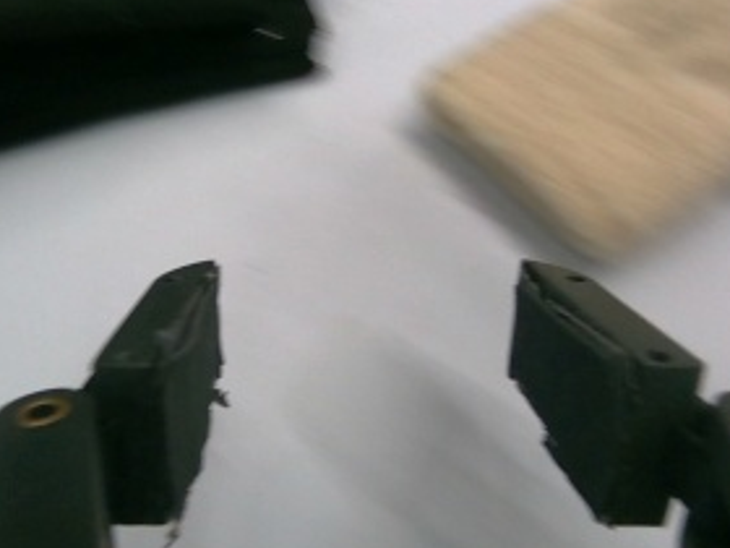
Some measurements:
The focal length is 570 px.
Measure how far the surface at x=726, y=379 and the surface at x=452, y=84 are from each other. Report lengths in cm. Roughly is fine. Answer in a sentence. A straight line from the surface at x=726, y=379 to the surface at x=452, y=84 would be 10 centimeters long.
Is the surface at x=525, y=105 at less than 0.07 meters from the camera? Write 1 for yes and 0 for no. 0
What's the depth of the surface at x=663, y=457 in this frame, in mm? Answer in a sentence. The distance from the camera to the surface at x=663, y=457 is 72 millimeters.
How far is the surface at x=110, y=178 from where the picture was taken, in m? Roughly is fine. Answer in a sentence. The camera is separated from the surface at x=110, y=178 by 0.16 meters.
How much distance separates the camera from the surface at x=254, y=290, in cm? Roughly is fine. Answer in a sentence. Looking through the camera, the surface at x=254, y=290 is about 14 centimeters away.
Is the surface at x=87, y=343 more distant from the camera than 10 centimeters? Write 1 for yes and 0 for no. 1
